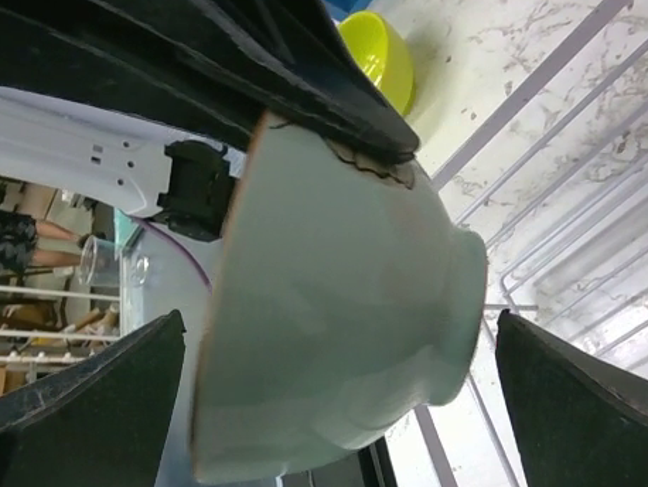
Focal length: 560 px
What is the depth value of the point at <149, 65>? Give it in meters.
0.117
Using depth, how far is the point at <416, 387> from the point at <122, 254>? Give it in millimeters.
1024
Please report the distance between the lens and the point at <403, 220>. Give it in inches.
5.1
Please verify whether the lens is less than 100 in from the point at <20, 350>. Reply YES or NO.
NO
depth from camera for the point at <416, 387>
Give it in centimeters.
13.7
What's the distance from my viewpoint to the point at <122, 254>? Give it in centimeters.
107.5
